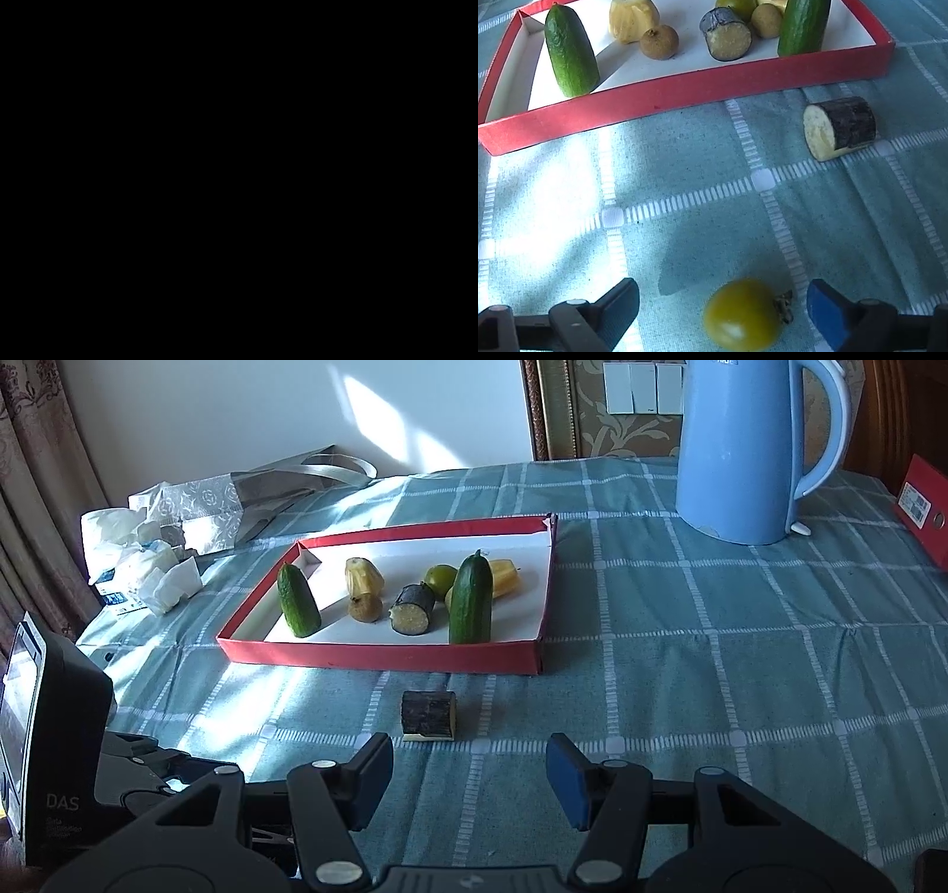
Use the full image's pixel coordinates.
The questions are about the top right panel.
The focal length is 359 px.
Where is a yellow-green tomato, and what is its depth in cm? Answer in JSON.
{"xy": [742, 315], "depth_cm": 14.5}
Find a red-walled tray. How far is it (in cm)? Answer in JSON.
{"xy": [658, 92], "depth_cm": 21.9}
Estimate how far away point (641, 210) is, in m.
0.203
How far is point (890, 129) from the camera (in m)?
0.229
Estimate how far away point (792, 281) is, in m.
0.178
